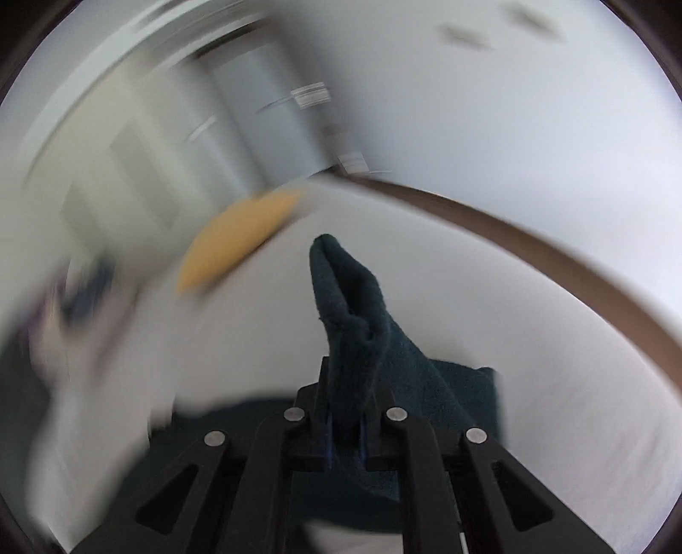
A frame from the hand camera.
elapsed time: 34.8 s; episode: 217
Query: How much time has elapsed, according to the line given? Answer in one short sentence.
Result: The elapsed time is 34.8 s.
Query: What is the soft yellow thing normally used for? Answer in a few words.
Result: Resting or leaning on
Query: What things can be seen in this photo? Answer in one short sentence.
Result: A black gripper, a dark teal cloth, a white sheet-like surface, a yellow cushion, a pale wall and a doorway are in view.
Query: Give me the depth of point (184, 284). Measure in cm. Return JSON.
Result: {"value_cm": 59.0}
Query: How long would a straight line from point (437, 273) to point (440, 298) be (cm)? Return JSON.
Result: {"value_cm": 4.8}
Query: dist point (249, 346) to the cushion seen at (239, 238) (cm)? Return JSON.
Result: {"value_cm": 35.0}
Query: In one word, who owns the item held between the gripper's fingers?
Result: Unknown
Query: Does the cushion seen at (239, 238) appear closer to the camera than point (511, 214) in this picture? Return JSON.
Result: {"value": true}
